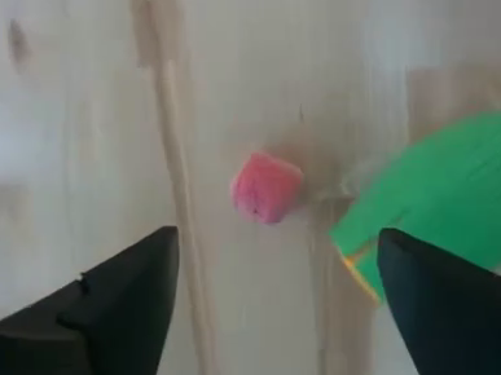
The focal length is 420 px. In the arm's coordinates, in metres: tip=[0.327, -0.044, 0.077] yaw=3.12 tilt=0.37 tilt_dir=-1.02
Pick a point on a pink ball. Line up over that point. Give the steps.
Pink ball: pixel (266, 186)
Where the gripper would land: (305, 203)
Offset right in the picture ≈ -0.015 m
Offset up in the picture ≈ 0.010 m
Picture right, in the arm's axes = (cos(yaw), sin(yaw)) = (cos(3.12), sin(3.12)) = (-1.000, 0.022)
Picture up, in the arm's axes = (-sin(yaw), cos(yaw)) = (-0.022, -1.000)
Move = offset right * picture right + offset up * picture up = -0.015 * (-1.000, 0.022) + 0.010 * (-0.022, -1.000) = (0.015, -0.010) m
New position = tip + move = (0.327, -0.044) + (0.015, -0.010) = (0.342, -0.054) m
Distance to move = sqrt(0.015^2 + (-0.010)^2) = 0.018 m
Lined up before moving (within 0.02 m)? 0.018 < 0.02, so yes
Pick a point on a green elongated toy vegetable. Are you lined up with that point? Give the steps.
Green elongated toy vegetable: pixel (473, 192)
Where the gripper would land: (305, 203)
Offset right in the picture ≈ 0.063 m
Offset up in the picture ≈ 0.010 m
Picture right, in the arm's axes = (cos(yaw), sin(yaw)) = (cos(3.12), sin(3.12)) = (-1.000, 0.022)
Picture up, in the arm's axes = (-sin(yaw), cos(yaw)) = (-0.022, -1.000)
Move = offset right * picture right + offset up * picture up = 0.063 * (-1.000, 0.022) + 0.010 * (-0.022, -1.000) = (-0.063, -0.009) m
New position = tip + move = (0.327, -0.044) + (-0.063, -0.009) = (0.264, -0.053) m
Distance to move = sqrt((-0.063)^2 + (-0.009)^2) = 0.064 m
Lined up (within 0.02 m)? 0.064 >= 0.02, so no
